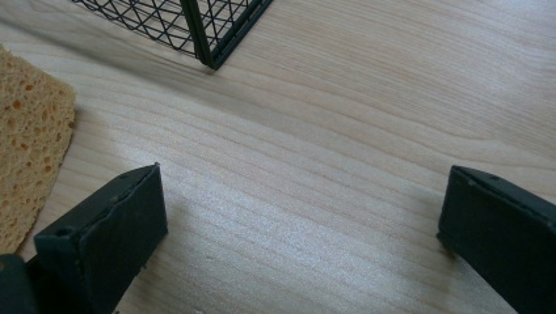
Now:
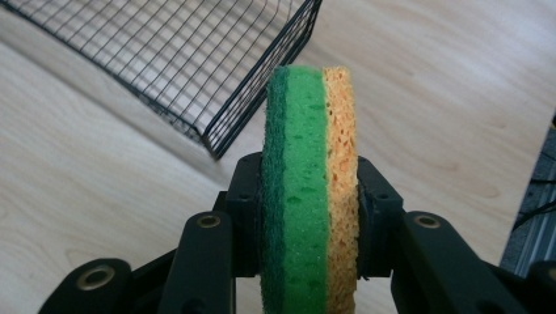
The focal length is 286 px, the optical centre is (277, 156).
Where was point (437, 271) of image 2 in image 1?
on the gripper
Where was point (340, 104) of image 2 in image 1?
moved
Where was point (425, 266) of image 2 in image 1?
on the gripper
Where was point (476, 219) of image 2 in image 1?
out of view
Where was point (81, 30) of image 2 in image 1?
out of view
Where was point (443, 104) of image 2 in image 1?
out of view
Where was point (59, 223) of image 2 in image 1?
out of view
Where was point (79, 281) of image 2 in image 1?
on the gripper
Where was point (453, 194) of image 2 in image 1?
out of view
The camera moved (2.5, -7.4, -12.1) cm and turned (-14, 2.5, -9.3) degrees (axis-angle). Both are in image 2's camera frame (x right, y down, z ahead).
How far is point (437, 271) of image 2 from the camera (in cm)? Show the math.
Same point in image 1: it moves with the camera, so can't triangulate
Depth ~ 5.5 cm
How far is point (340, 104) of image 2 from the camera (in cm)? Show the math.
Same point in image 1: it moved, so can't triangulate
Depth ~ 8.0 cm
